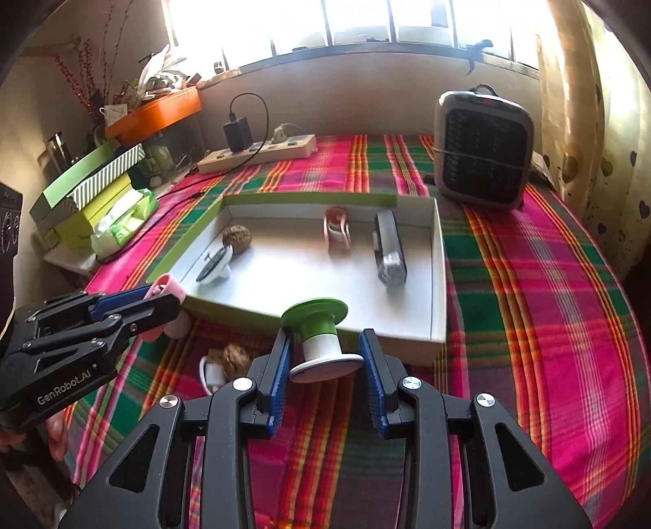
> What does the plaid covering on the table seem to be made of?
Woven fabric
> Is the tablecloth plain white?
No, it has a colourful plaid pattern.
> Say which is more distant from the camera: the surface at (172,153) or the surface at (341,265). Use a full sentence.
Between the surface at (172,153) and the surface at (341,265), the object deeper in the scene is the surface at (172,153).
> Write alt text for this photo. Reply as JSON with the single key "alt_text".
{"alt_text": "A black gripper with blue-lined jaws in front of a shallow white box of small objects on a colourful plaid tablecloth, with windows behind."}
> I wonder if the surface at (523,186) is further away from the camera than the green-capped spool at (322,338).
Yes.
